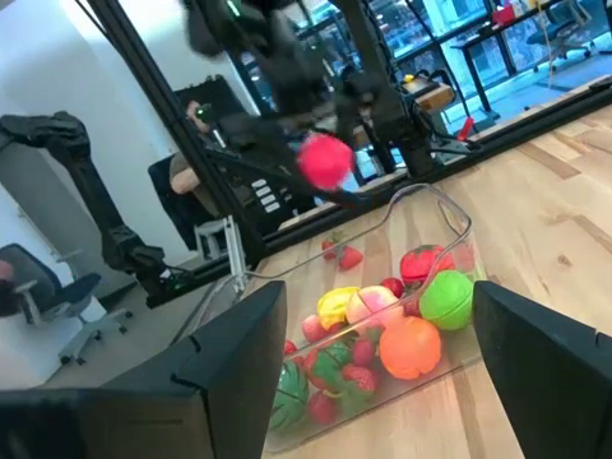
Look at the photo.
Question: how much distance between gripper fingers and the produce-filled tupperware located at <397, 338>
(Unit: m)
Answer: About 0.209 metres

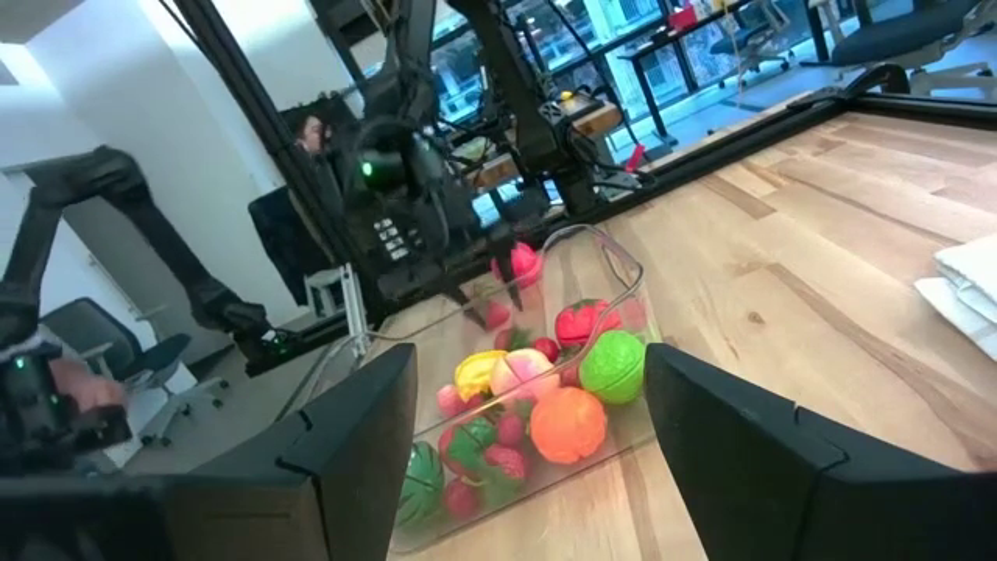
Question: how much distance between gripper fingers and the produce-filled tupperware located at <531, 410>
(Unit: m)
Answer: About 0.206 metres

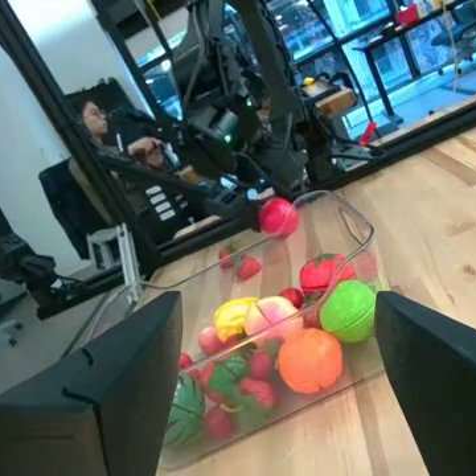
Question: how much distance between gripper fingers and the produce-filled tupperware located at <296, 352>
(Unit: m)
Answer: About 0.209 metres

